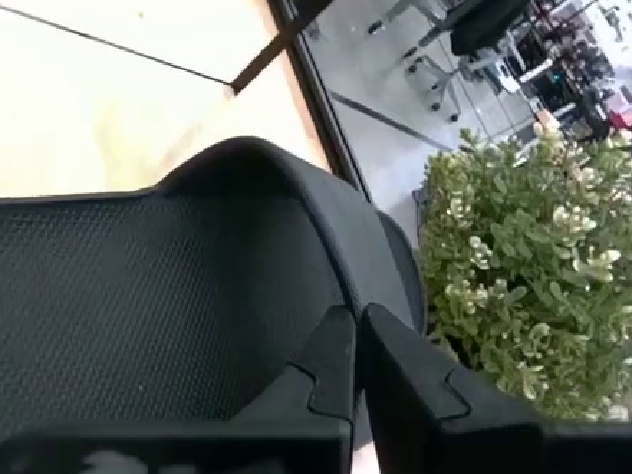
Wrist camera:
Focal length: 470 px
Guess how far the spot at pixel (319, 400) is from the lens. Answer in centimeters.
6.3 centimeters
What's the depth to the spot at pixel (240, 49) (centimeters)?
42.2 centimeters
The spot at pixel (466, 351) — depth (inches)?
10.0 inches
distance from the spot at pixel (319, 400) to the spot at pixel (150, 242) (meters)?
0.081 meters
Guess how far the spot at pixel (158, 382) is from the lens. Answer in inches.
4.6 inches
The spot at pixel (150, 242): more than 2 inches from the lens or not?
yes
